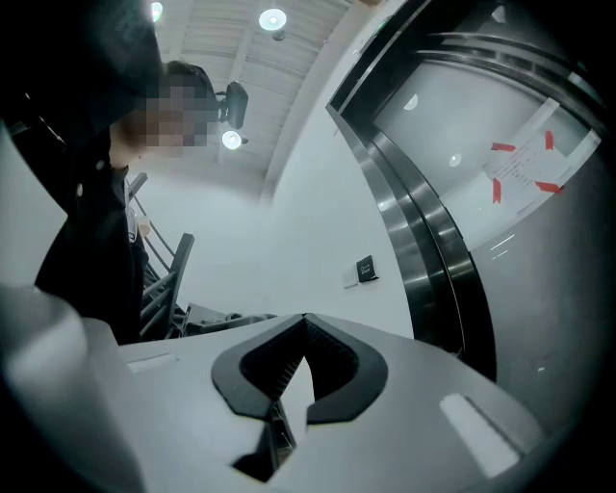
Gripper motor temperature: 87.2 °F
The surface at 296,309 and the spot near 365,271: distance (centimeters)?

76

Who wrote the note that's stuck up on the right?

I can't tell from the photo.

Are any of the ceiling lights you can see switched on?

Yes, they are.

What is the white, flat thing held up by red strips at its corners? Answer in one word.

Paper

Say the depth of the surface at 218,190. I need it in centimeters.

426

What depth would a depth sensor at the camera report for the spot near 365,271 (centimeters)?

55

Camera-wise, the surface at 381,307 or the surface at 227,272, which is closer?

surface at 381,307

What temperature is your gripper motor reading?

87.2 °F

